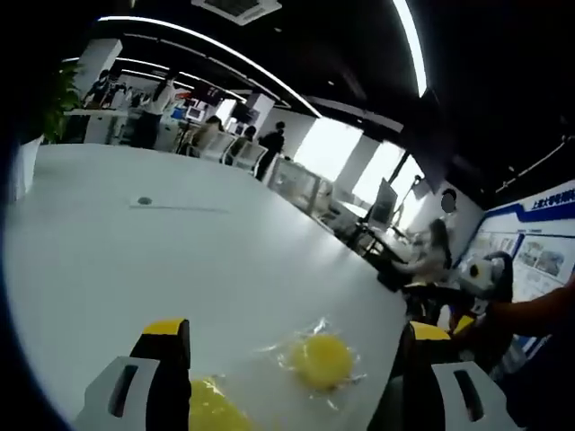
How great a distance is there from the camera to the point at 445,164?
795 millimetres

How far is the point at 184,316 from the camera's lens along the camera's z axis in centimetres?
19.6

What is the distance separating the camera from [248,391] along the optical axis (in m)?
0.154

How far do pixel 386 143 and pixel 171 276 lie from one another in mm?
4837

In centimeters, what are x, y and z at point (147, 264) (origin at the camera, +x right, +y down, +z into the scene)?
(-22.7, 4.9, 22.0)

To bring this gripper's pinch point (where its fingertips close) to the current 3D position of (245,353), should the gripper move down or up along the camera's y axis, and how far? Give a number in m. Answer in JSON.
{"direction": "down", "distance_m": 0.104}

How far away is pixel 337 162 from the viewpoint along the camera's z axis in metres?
4.552

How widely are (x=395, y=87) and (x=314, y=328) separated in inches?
131.91

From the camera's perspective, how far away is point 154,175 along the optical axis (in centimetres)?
43.9

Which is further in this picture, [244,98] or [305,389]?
[244,98]

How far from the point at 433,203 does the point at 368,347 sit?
3.969 metres

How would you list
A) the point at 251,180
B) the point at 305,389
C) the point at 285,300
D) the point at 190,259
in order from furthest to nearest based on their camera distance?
the point at 251,180 > the point at 285,300 > the point at 190,259 > the point at 305,389

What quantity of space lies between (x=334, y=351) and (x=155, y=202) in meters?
0.464

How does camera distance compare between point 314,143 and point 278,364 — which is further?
point 314,143

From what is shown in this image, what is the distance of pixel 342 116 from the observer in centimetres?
424.9

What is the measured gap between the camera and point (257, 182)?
98.8 centimetres

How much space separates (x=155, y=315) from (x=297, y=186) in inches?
54.57

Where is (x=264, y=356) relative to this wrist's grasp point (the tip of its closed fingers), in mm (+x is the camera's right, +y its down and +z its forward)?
(-41, 113, 85)

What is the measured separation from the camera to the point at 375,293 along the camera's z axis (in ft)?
1.771

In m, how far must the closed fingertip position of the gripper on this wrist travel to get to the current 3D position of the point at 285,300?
0.220

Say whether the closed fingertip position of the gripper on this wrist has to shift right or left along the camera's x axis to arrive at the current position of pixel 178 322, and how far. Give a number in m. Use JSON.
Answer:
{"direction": "left", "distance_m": 0.064}

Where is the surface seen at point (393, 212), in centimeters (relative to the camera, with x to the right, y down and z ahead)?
(55.4, -11.4, 100.0)

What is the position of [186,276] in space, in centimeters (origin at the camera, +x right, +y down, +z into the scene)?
(-17.2, 6.8, 25.3)

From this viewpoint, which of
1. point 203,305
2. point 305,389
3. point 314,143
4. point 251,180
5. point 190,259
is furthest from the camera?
point 314,143

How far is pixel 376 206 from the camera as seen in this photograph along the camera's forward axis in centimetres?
84.4

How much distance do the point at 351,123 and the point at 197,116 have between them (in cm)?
374.9

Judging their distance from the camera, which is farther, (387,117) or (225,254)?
(387,117)
